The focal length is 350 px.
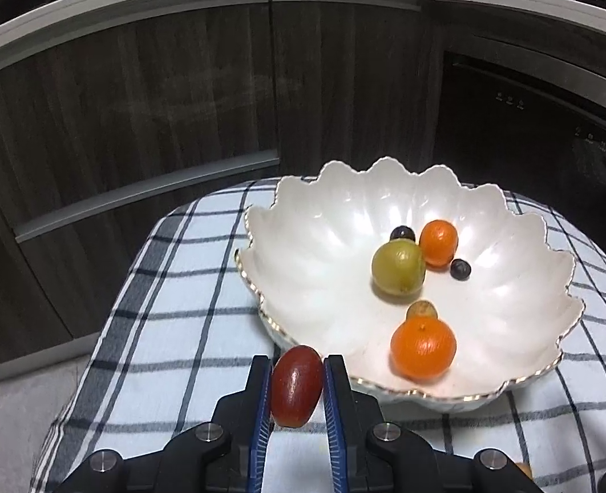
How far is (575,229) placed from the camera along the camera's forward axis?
38.5cm

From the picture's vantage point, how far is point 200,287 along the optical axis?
0.315 m

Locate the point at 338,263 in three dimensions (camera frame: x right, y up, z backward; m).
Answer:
(0.034, -0.016, -0.338)

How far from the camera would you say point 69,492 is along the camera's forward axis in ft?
0.145

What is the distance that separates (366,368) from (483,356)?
97 mm

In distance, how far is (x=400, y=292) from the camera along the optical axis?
280mm

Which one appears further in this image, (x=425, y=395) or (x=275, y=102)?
(x=275, y=102)

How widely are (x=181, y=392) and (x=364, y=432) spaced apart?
19.5 centimetres

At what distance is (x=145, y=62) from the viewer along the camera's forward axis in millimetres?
508

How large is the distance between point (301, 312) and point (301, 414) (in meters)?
0.172

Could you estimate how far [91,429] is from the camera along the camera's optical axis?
0.194 metres

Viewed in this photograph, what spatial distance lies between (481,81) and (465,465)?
0.773 metres

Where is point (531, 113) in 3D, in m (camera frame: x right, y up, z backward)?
(0.439, 0.267, -0.538)

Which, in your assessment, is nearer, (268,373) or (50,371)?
(268,373)

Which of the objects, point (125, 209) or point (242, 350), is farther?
point (125, 209)

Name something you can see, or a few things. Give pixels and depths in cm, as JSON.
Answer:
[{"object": "white scalloped bowl", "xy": [517, 236], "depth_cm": 30.5}, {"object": "checked cloth", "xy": [163, 321], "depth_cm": 28.1}, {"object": "red oval fruit", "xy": [296, 394], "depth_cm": 10.1}, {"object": "green round fruit", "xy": [397, 268], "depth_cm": 27.4}]

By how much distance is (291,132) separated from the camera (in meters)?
0.714

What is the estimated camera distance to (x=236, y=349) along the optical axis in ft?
0.857
